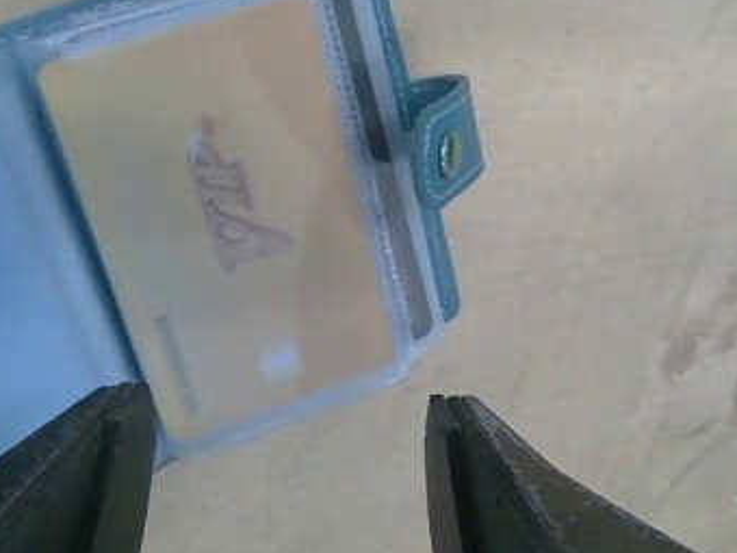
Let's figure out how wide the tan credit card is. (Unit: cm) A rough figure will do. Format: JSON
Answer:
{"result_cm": 6}
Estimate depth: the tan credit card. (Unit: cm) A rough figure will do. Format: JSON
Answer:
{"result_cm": 18}
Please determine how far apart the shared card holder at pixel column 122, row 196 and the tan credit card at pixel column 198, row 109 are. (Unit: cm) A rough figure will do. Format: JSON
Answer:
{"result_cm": 2}
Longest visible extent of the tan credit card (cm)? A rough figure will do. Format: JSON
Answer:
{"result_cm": 8}
